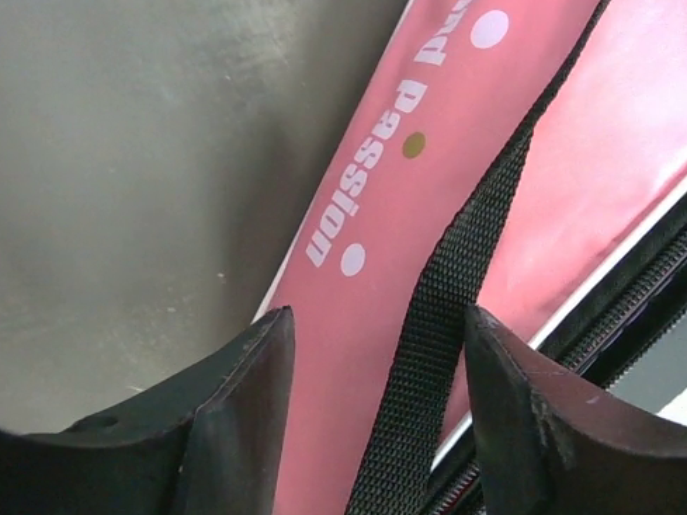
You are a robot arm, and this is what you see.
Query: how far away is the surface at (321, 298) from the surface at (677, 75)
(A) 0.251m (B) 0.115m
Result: (B)
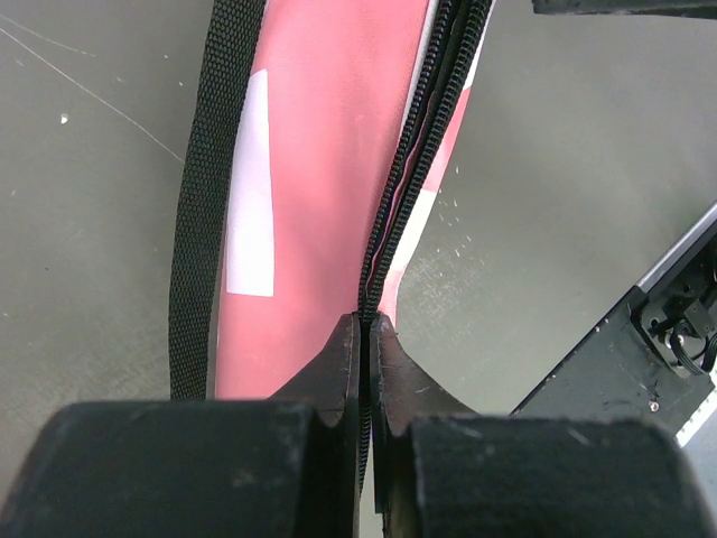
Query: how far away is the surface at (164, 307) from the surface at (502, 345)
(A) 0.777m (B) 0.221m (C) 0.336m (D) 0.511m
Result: (B)
